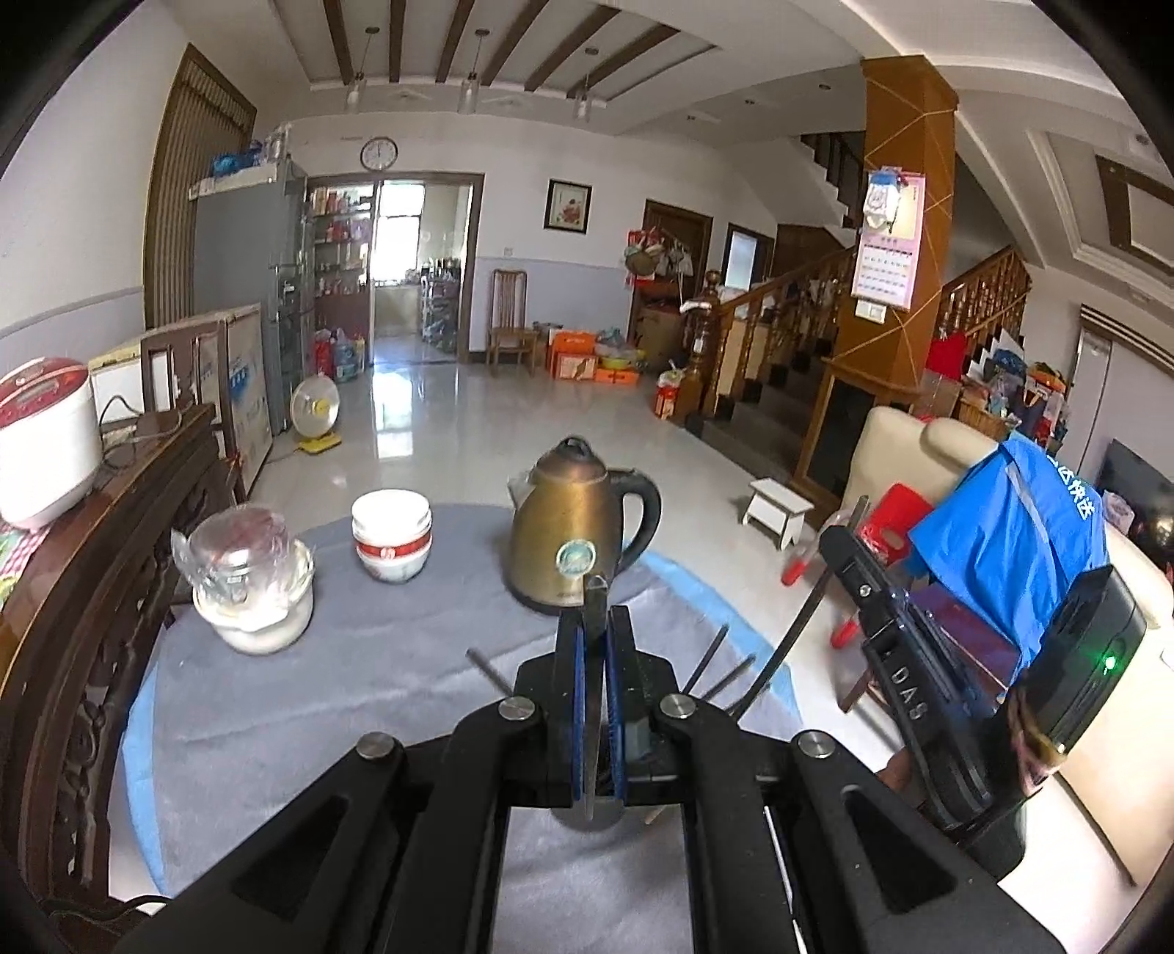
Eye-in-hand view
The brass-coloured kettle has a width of 9.1 in.
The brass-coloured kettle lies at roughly 22.1 in from the camera.
